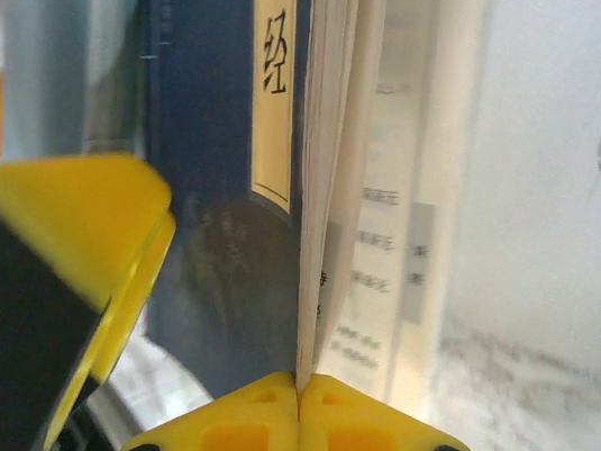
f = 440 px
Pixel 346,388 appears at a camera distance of 8.2 centimetres.
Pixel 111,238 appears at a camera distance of 8.8 centimetres.
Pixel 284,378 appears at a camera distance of 8.7 centimetres.
